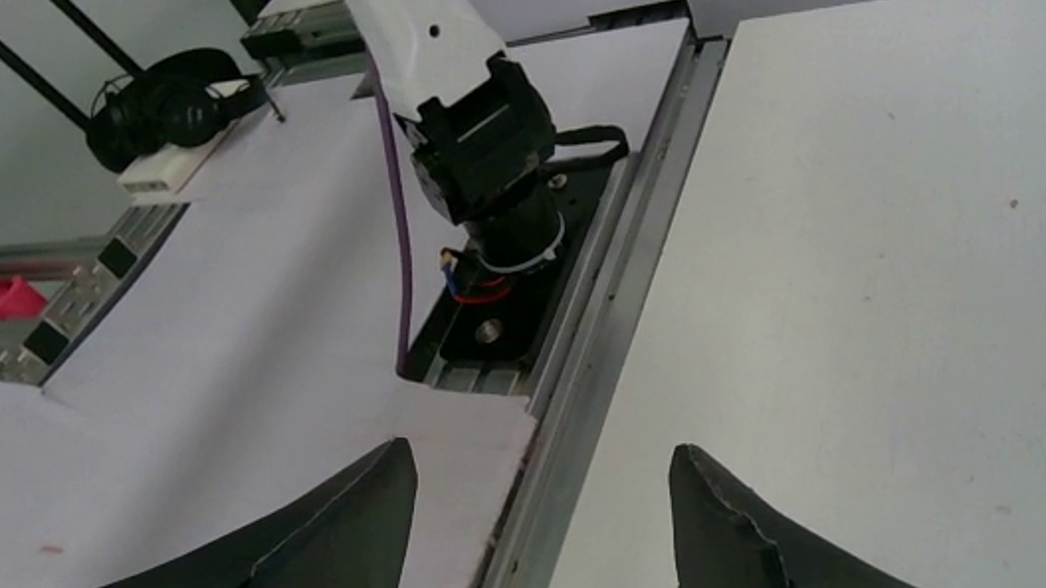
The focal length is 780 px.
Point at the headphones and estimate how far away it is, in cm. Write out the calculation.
Position in the image: (173, 103)
Opposite edges: (87, 144), (243, 75)
Size in pixels = sqrt((243 - 87)^2 + (144 - 75)^2) = 171 px
True size ≈ 18.4 cm
Depth = focal length * true size / size in pixels = 780 * 18.4 / 171 = 83.9 cm
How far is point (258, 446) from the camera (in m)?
0.54
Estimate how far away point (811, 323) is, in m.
0.44
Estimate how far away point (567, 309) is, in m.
0.51
